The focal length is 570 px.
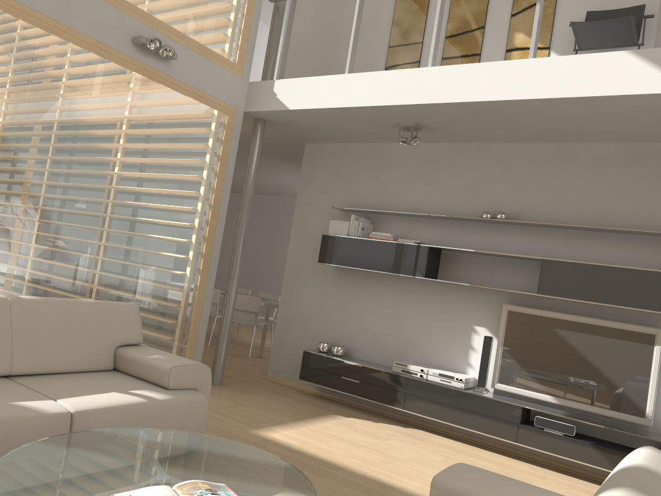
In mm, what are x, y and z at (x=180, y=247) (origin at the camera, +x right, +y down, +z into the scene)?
(-1349, -9, 5146)

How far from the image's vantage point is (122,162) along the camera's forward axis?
4.57 meters

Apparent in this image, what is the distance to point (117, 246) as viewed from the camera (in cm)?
462

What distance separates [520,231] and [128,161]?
11.1 feet

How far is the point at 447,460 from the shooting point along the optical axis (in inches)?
170

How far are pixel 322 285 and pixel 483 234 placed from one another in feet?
6.01

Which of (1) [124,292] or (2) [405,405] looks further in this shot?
(2) [405,405]

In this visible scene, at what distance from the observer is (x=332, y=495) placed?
328 centimetres

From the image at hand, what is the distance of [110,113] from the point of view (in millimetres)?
4441

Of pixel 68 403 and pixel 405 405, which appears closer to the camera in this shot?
pixel 68 403

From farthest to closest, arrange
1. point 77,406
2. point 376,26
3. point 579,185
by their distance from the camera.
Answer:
point 376,26, point 579,185, point 77,406

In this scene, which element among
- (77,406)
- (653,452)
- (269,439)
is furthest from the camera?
(269,439)

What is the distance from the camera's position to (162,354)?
3.62m

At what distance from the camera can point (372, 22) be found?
6268mm

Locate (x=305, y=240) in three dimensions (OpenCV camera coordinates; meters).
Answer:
(-0.28, -0.08, 6.38)

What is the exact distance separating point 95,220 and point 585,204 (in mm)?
3979

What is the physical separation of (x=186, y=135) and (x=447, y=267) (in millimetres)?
2676

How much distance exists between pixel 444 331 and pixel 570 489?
5.53 ft

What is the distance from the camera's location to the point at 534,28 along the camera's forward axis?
416cm

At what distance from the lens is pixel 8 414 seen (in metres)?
2.49

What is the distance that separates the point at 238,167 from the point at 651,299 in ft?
20.7

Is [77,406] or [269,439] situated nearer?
[77,406]

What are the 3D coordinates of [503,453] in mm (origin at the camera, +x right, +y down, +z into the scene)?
(1456, 1727, 4808)
